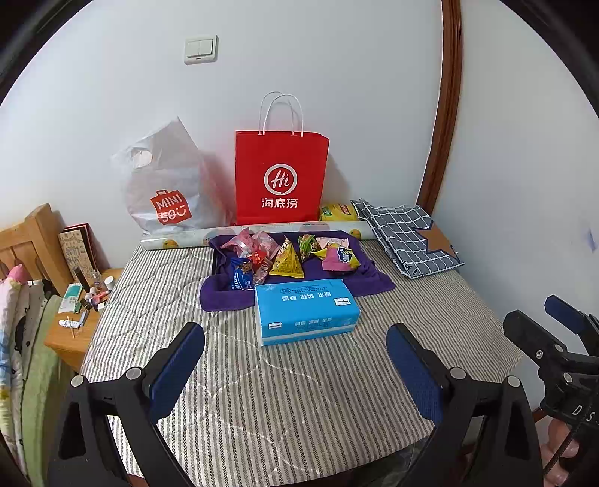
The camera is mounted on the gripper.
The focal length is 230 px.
Operator: Someone facing the camera is told to glance toward the limp translucent plastic bag near 165,184. With 12 o'clock straight ahead, should they glance nearer 3 o'clock or 9 o'clock?
Robot: 3 o'clock
Operator: Looking at this photo's reflection in a mirror, which side of the picture is the limp translucent plastic bag near 165,184 on, right or left?
Robot: right
